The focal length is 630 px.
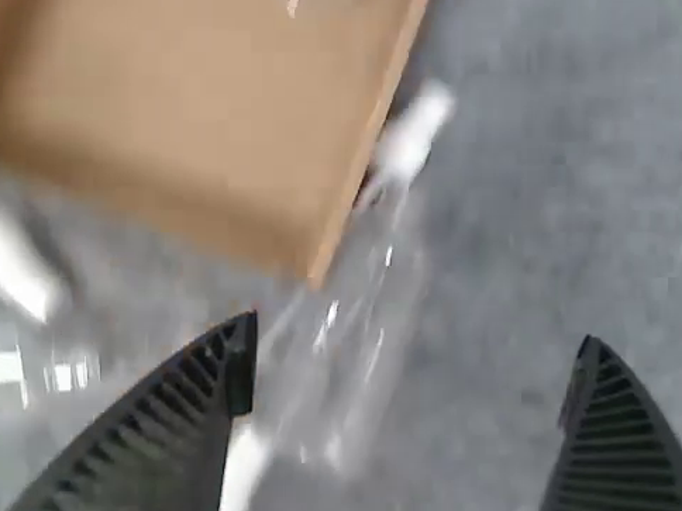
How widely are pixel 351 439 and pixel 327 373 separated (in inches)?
1.12

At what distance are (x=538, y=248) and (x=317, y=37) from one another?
5.20 inches

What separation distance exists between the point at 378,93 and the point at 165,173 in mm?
96

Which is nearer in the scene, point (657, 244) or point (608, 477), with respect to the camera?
point (608, 477)

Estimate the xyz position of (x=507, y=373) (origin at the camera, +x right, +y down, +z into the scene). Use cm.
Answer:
(7.0, 5.0, 27.1)

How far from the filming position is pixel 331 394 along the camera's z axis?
262mm

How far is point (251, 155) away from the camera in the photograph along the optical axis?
26.2 centimetres

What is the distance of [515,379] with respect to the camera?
271 mm

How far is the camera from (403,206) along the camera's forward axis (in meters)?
0.270

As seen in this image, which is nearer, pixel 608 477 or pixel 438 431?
pixel 608 477

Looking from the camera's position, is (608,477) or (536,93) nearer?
(608,477)

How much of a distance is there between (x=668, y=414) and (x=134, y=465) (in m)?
0.255

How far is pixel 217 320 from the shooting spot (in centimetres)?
25.7

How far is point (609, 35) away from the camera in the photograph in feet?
0.956

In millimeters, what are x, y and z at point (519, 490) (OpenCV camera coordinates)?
(74, 97, 269)

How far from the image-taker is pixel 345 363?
0.263 meters

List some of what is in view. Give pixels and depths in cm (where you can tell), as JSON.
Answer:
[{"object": "clear plastic bottle", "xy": [347, 361]}, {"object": "cardboard box", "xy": [151, 92], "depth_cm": 26.1}]

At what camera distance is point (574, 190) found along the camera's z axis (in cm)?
28.0
